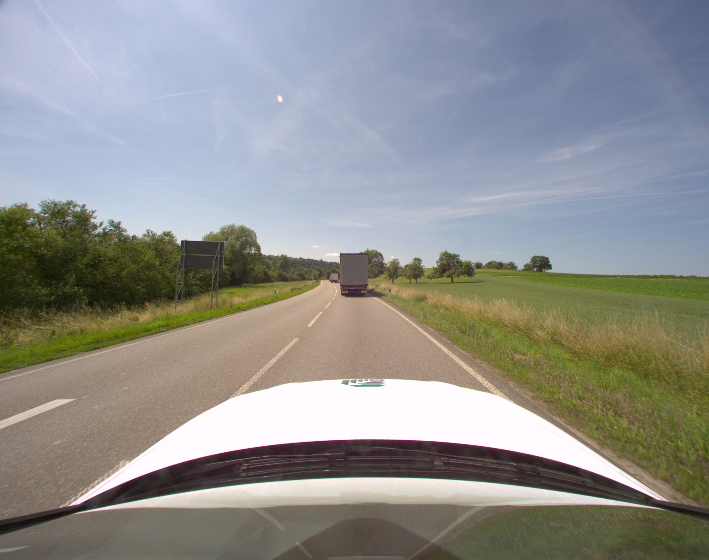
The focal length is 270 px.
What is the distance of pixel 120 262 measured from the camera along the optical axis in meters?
16.2

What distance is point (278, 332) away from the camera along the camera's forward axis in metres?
7.84

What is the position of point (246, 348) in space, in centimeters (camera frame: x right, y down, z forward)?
(-259, 158, 607)

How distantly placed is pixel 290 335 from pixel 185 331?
3708 millimetres

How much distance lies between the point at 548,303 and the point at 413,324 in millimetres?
14154

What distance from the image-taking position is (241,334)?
768 cm

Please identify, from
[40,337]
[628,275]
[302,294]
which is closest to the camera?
[40,337]

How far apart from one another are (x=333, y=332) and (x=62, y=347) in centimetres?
613

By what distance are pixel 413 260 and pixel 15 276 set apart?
57.1 meters

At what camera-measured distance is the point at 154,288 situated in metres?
20.9

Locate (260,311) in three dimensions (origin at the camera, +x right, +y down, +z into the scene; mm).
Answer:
(-4995, 1665, 13439)

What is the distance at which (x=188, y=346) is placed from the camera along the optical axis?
6357 mm

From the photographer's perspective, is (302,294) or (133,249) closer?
(133,249)

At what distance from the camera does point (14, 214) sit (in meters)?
13.1

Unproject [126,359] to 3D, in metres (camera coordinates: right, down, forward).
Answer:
(-4.62, 1.58, 5.27)

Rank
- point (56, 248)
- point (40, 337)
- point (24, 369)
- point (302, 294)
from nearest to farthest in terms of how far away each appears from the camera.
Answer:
point (24, 369), point (40, 337), point (56, 248), point (302, 294)

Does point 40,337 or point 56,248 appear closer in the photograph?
point 40,337

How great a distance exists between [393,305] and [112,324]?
12316 mm

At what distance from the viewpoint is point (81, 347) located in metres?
6.18

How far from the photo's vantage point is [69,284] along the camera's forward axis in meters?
16.3

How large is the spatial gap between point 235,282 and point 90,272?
49735 mm

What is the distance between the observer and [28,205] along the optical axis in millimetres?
13630

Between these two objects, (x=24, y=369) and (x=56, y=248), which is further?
(x=56, y=248)
